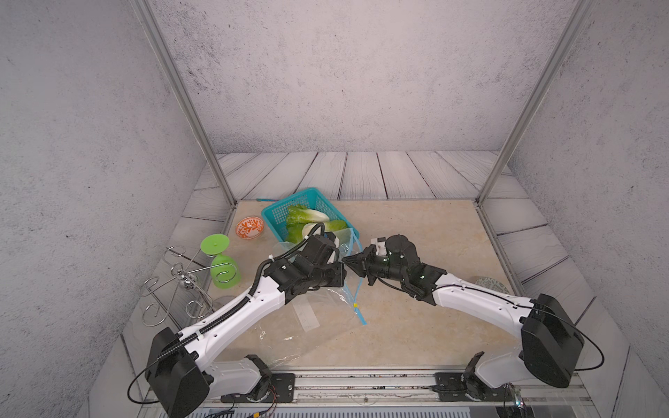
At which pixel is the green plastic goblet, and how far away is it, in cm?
(225, 273), 68.0 cm
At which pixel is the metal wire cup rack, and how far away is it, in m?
(186, 277), 0.650 m
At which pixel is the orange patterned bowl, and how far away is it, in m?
(250, 227), 1.111 m
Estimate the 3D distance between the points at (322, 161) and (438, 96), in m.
0.500
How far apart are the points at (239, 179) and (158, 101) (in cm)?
44.1
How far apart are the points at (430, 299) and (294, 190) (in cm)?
83.1
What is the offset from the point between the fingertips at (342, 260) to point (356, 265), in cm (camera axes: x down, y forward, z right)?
0.6, -6.7, 3.8
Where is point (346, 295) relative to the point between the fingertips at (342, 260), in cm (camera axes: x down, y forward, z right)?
10.5, -0.3, 1.2
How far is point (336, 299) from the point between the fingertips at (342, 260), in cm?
11.9
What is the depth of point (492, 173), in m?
1.142
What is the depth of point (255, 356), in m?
0.690
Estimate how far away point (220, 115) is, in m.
0.959
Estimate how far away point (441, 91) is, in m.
0.900
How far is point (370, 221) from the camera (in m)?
1.171
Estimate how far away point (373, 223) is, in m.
1.162
